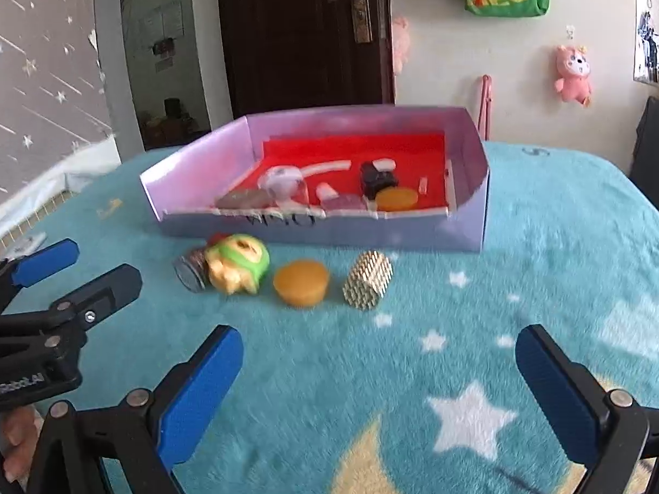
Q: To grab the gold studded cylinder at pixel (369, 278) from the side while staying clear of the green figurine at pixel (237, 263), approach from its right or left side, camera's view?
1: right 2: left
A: 1
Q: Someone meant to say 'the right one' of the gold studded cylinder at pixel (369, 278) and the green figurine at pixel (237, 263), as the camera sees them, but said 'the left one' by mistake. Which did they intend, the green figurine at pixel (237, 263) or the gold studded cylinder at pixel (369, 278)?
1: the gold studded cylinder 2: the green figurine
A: 1
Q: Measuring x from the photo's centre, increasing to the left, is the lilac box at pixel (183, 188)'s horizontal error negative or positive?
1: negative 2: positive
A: 2
